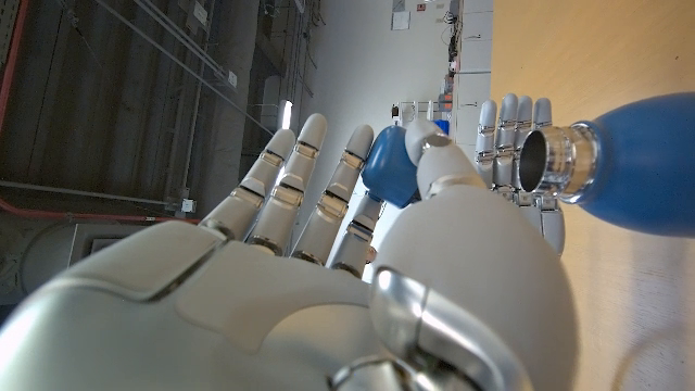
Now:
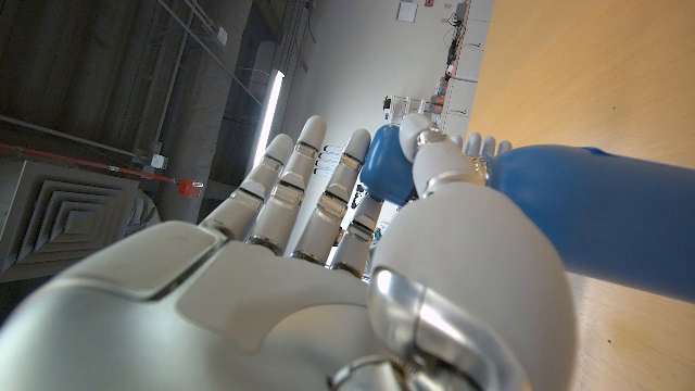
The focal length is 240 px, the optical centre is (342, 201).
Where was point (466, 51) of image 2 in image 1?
[467, 45]
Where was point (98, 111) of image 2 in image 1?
[131, 169]
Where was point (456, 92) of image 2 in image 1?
[464, 86]
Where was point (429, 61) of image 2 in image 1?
[430, 62]
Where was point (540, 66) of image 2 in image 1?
[566, 37]
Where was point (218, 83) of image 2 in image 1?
[233, 122]
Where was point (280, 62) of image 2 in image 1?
[287, 92]
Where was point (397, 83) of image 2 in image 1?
[401, 88]
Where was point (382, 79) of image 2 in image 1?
[385, 88]
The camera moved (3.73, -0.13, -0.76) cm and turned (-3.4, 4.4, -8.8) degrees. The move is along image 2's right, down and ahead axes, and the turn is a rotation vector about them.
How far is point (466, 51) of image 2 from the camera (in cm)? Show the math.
Same point in image 1: (467, 45)
Lens distortion: small, but non-square pixels can throw off triangulation
Depth by eye ≈ 290.4 cm
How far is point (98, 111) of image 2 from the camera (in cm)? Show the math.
Same point in image 1: (131, 169)
Lens distortion: small, but non-square pixels can throw off triangulation
Depth by eye ≈ 224.5 cm
